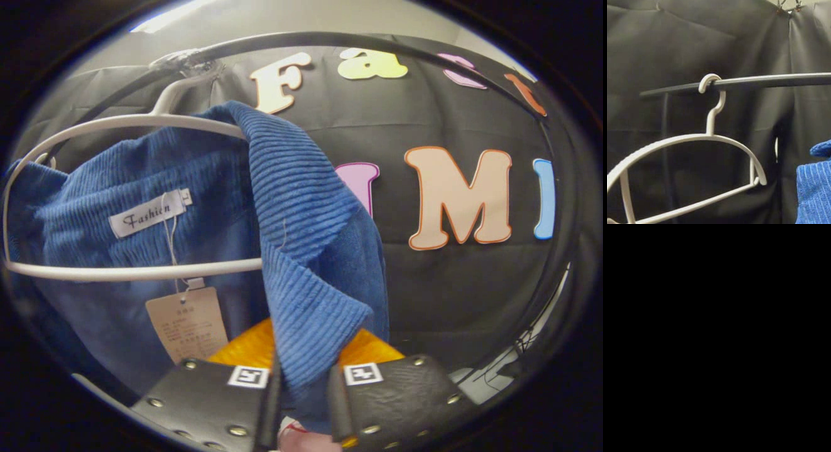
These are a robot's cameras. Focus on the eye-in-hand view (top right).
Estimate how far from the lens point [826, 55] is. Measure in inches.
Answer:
Looks like 32.8 in.
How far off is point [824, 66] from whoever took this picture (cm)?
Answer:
Roughly 83.0 cm.
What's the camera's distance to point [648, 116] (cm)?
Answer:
58.4 cm from the camera.
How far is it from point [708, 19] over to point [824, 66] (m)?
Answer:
It's about 0.521 m.
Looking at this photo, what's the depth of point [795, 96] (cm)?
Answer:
Close to 91.1 cm.
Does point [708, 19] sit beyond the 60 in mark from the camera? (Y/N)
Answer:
N
